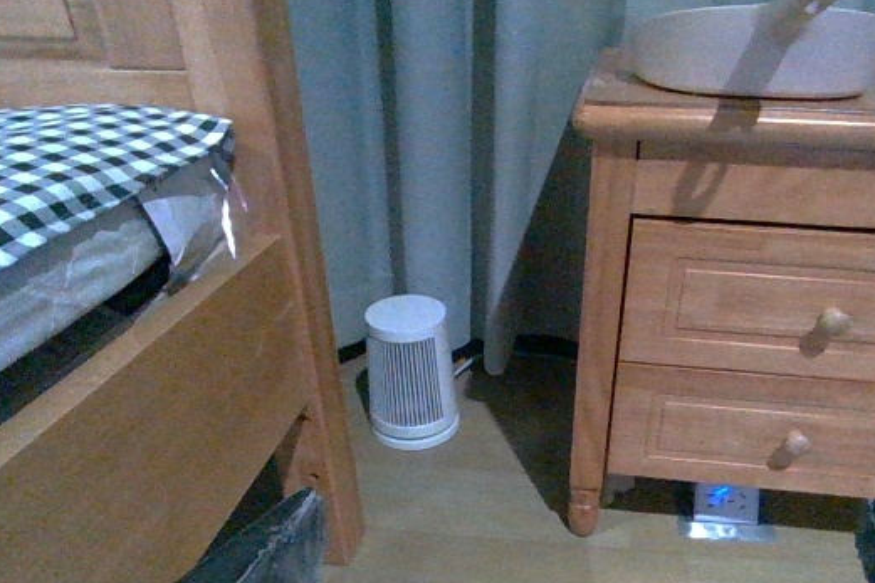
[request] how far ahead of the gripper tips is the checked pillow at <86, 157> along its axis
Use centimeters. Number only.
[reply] 32.1
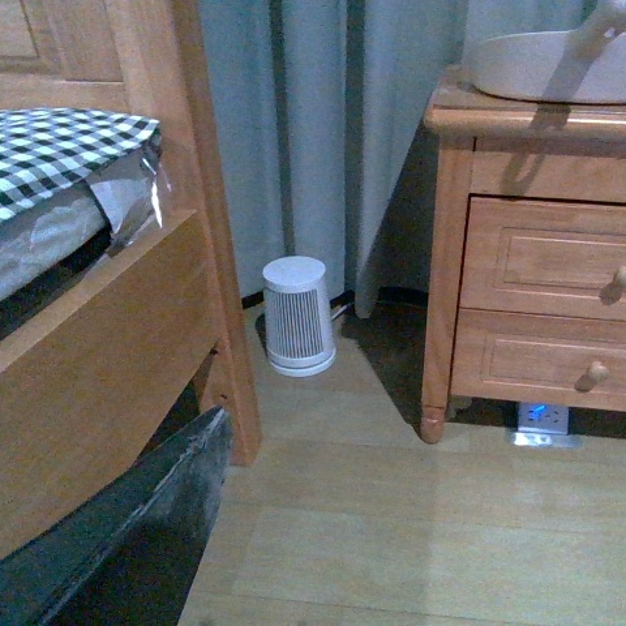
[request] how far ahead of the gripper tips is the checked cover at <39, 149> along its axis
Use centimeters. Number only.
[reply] 31.4
